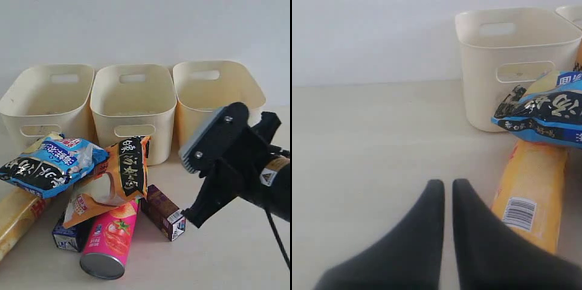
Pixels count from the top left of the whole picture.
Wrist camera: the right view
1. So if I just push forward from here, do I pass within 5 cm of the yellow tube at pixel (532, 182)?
Nope.
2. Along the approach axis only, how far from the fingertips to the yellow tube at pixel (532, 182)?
Roughly 14.5 cm.
